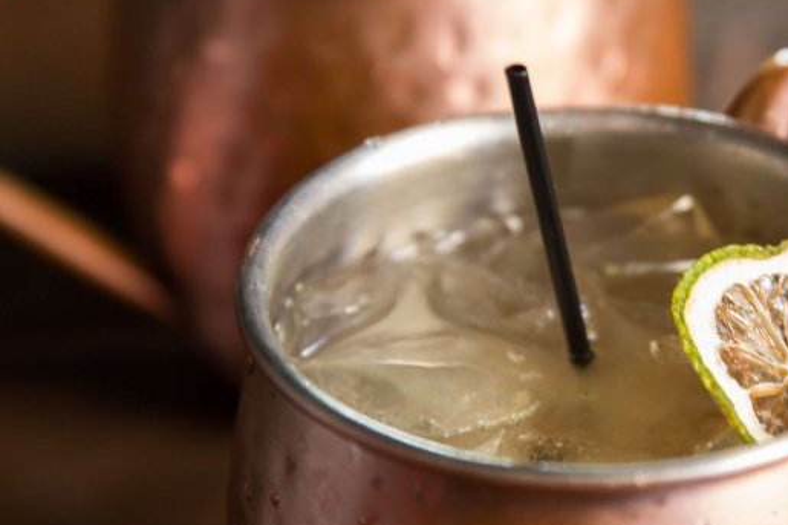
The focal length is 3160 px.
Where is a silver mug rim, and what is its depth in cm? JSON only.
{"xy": [586, 473], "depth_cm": 33.2}
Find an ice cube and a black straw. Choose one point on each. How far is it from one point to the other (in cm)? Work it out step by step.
Ice cube: at (338, 303), depth ≈ 39.5 cm
Black straw: at (550, 216), depth ≈ 37.7 cm
Gap across the image ≈ 2.9 cm
Depth gap = 39.5 - 37.7 = 1.8 cm
Distance = √(gap across the image² + depth gap²) = √(2.9² + 1.8²) = 3.4 cm
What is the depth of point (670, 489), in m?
0.334
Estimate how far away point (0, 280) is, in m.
0.506
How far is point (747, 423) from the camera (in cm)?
36.5
